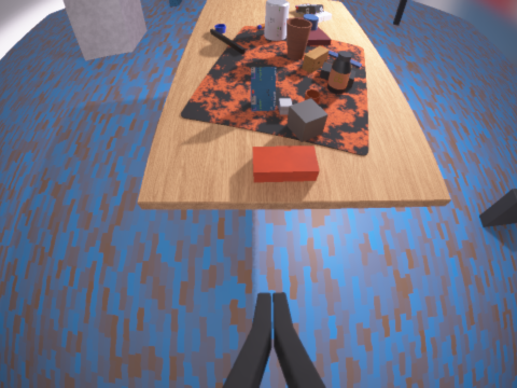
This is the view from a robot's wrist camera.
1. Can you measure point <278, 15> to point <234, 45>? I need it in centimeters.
15.2
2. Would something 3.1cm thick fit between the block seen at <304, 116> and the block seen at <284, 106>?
No.
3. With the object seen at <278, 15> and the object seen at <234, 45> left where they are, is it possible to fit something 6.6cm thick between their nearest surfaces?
Yes.
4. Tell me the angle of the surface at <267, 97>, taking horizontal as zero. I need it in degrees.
70
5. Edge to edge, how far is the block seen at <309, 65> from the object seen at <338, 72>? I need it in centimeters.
5.5
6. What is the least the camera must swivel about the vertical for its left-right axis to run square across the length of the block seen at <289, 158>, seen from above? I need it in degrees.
85
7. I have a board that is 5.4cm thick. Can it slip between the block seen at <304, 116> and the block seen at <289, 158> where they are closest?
No.
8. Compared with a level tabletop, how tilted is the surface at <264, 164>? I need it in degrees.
0
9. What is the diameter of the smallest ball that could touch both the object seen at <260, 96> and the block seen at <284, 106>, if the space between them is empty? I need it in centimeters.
0.8
